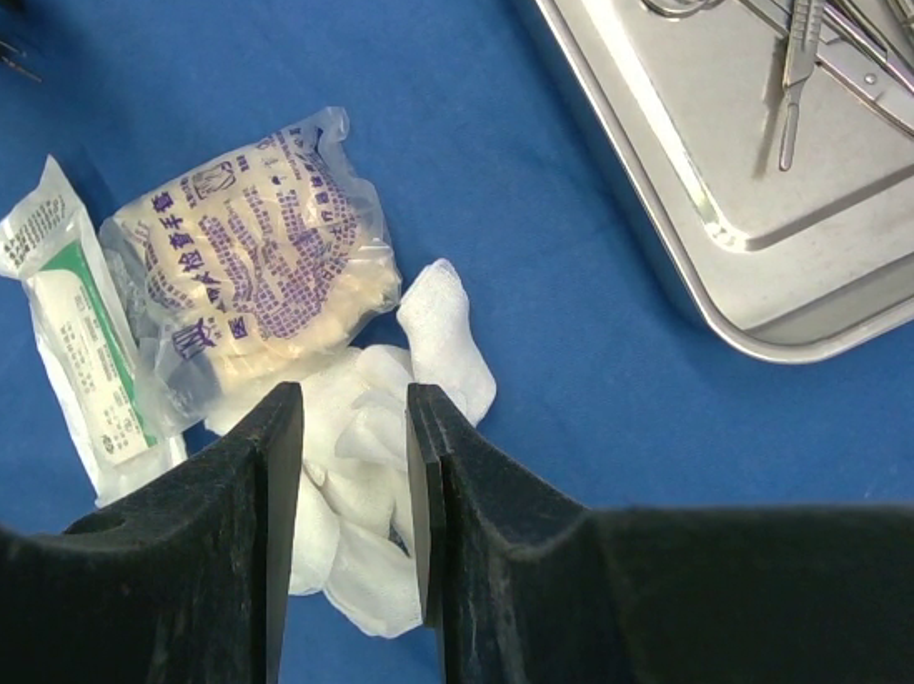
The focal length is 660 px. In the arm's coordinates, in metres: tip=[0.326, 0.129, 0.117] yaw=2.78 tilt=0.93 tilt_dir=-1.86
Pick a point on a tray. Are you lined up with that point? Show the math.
Tray: at (793, 262)
Going straight down, the gripper lands at: (376, 382)
Offset right in the image ≈ 0.148 m
Offset up in the image ≈ 0.040 m
Image right, in the arm's axes = (cos(yaw), sin(yaw)) = (cos(2.78), sin(2.78)) = (-0.935, 0.354)
Image up, in the arm's axes = (-sin(yaw), cos(yaw)) = (-0.354, -0.935)
Move = offset right · image right + offset up · image up = 0.148 · (-0.935, 0.354) + 0.040 · (-0.354, -0.935) = (-0.153, 0.015) m
Target = tip + move = (0.326, 0.129) + (-0.153, 0.015) = (0.173, 0.144) m
Length of the move = √((-0.153)² + 0.015²) = 0.154 m
Lined up (within 0.02 m)? 0.154 ≥ 0.02, so no
